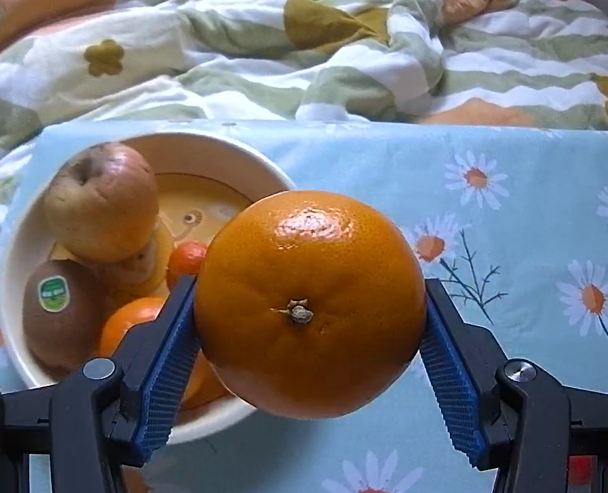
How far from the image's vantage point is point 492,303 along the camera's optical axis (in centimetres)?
26.8

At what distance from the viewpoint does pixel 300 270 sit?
0.306 feet

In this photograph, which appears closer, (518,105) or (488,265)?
(488,265)

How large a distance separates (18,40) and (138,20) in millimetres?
233

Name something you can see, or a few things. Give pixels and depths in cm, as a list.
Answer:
- cream bowl (237, 155): 27.8 cm

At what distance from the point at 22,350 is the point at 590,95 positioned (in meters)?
0.76

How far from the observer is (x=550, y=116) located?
549 millimetres

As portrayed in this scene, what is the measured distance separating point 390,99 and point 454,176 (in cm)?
25.6

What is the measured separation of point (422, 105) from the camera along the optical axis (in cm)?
58.9

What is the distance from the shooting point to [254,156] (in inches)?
10.71

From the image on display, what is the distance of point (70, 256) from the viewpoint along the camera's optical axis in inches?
10.38

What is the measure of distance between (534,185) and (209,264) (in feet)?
0.99

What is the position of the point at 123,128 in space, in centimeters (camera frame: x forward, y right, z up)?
(34.3, -15.6, 9.6)

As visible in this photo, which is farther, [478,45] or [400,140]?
[478,45]

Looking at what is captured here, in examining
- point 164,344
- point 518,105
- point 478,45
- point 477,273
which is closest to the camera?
point 164,344

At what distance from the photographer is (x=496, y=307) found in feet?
0.88

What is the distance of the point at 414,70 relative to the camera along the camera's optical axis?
0.55 meters

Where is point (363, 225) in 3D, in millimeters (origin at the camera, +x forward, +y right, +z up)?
(102, 14, 5)
